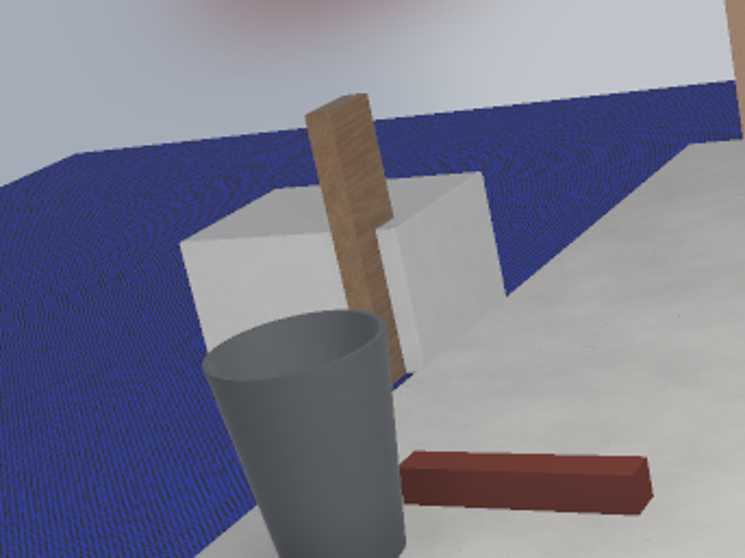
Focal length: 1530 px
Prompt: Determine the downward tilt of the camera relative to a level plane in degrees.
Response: 16 degrees

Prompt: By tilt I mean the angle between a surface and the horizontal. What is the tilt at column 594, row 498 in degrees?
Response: 90 degrees

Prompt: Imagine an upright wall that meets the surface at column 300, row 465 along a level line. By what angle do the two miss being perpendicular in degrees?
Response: 83 degrees

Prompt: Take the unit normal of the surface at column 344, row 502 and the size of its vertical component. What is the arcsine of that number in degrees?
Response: 7 degrees

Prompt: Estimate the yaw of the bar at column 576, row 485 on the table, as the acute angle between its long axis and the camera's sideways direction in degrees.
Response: 29 degrees

